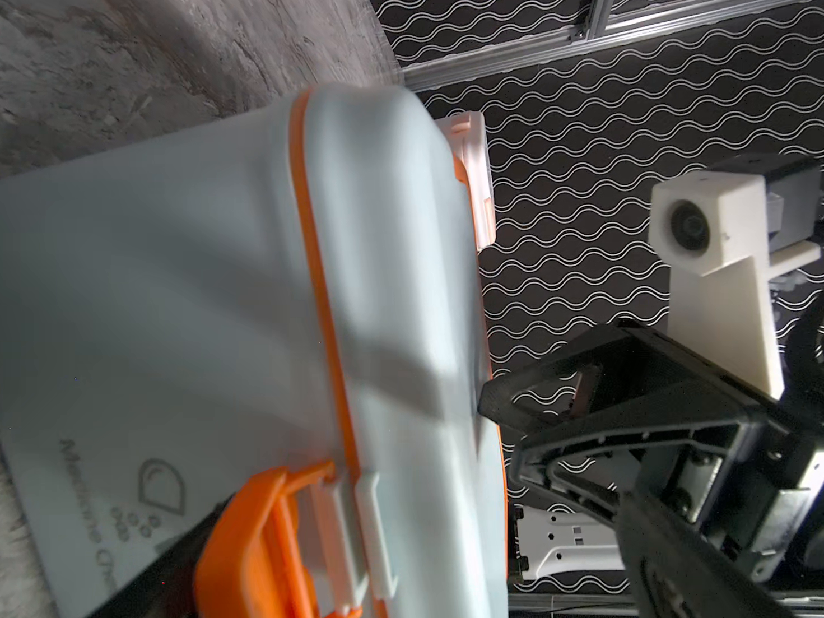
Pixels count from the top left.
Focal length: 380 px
- depth to the ribbed orange latch @ 264,541: 0.072m.
- viewer distance to the embossed logo @ 164,494: 0.112m.
- width (the embossed logo @ 164,494): 0.016m.
